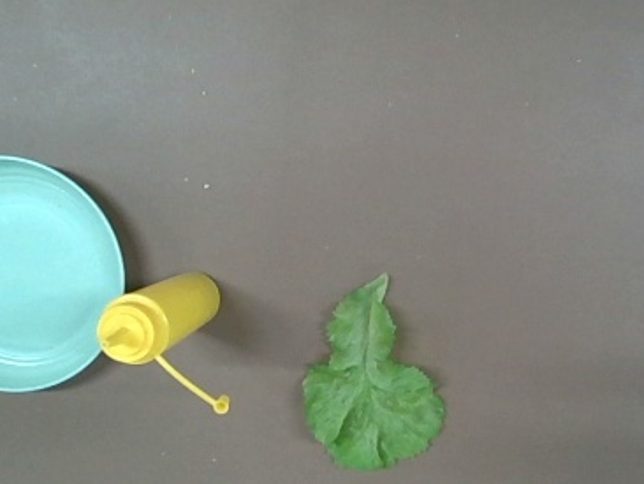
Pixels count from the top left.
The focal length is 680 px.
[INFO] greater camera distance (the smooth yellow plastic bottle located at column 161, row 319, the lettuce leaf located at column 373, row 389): lettuce leaf
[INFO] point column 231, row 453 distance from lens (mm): 611
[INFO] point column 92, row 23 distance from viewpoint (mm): 589
